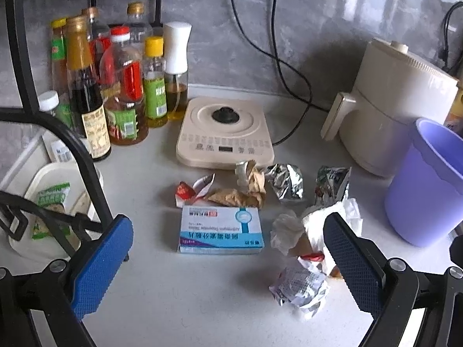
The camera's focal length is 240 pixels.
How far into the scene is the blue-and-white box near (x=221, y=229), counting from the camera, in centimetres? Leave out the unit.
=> 29.0
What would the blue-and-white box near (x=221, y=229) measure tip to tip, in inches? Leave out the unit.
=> 4.0
